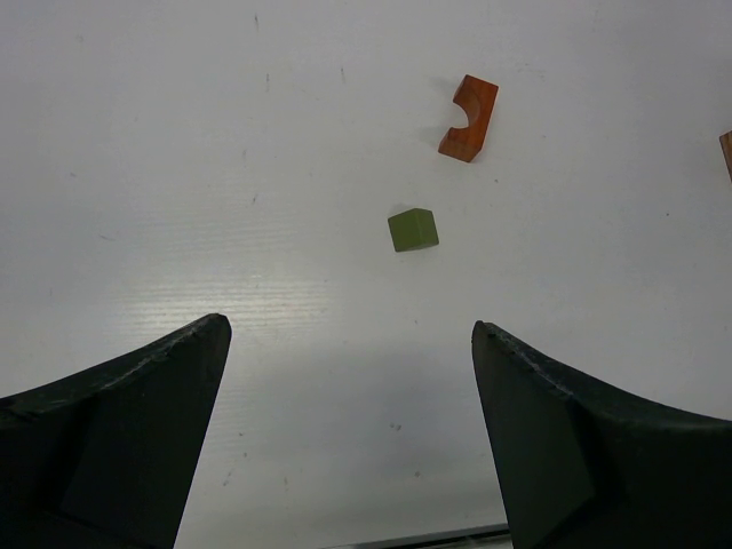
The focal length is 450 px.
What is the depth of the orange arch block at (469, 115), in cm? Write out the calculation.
Physical span ≈ 6.5 cm
Edges: (457, 158), (480, 80)
Span in the image = √((480 - 457)² + (158 - 80)²) = 81 px
Distance = focal length × physical span / span in the image = 450 × 6.5 / 81 = 36.1 cm
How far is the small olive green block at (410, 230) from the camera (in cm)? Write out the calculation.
Physical span ≈ 3.7 cm
Edges: (392, 235), (435, 224)
Span in the image = √((435 - 392)² + (235 - 224)²) = 44 px
Distance = focal length × physical span / span in the image = 450 × 3.7 / 44 = 37.8 cm
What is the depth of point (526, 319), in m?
0.376
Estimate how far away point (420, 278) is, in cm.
37.0
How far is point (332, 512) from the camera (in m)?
0.336
